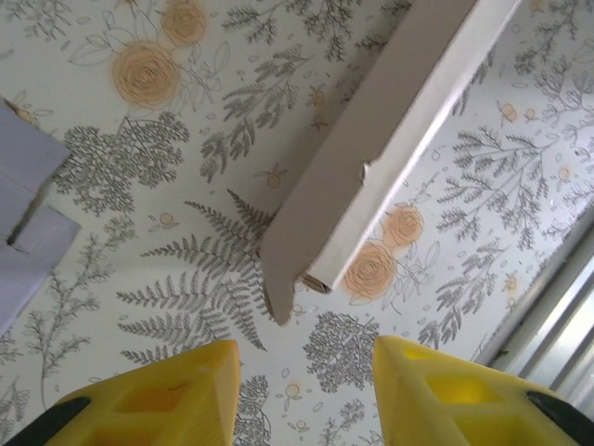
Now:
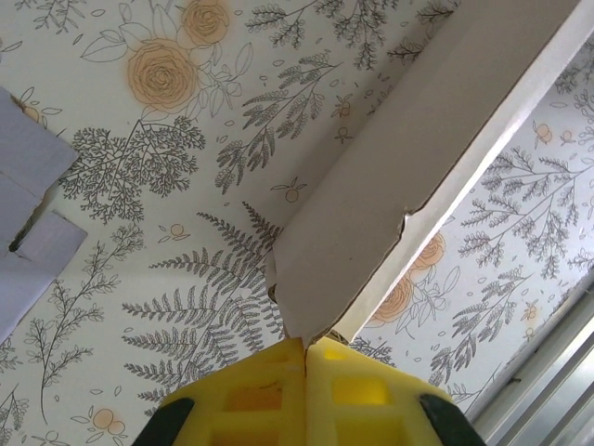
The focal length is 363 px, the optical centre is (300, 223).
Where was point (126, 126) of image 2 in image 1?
[114, 124]
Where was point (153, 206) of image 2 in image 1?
[143, 198]
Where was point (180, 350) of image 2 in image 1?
[174, 335]
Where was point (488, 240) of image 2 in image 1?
[464, 215]
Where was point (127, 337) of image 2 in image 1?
[123, 325]
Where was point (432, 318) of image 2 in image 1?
[417, 293]
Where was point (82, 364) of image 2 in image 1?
[80, 353]
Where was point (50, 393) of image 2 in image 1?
[50, 383]
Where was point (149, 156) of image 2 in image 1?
[137, 150]
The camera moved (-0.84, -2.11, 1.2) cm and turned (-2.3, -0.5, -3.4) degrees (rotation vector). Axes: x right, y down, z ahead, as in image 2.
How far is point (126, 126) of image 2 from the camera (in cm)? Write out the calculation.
Same point in image 1: (114, 124)
Lens distortion: small
Corrected for the turn = (114, 124) rotated by (2.3, 0.5, 3.4) degrees = (122, 98)
Shift in y = 98 - 126 = -28 px
Pixels from centre = 98 - 223 = -125 px
Depth = (focal length * move down - pixels from centre * move ahead) / shift = (363 * (-2.11) - (-125) * 1.2) / (-28) = (-765.93 - (-150)) / (-28) = -615.93 / (-28) = 22.0 cm
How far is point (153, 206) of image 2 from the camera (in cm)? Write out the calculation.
Same point in image 1: (143, 198)
Lens distortion: small
Corrected for the turn = (143, 198) rotated by (2.3, 0.5, 3.4) degrees = (148, 174)
Shift in y = 174 - 206 = -32 px
Pixels from centre = 174 - 223 = -49 px
Depth = (focal length * move down - pixels from centre * move ahead) / shift = (363 * (-2.11) - (-49) * 1.2) / (-32) = (-765.93 - (-58.8)) / (-32) = -707.13 / (-32) = 22.1 cm
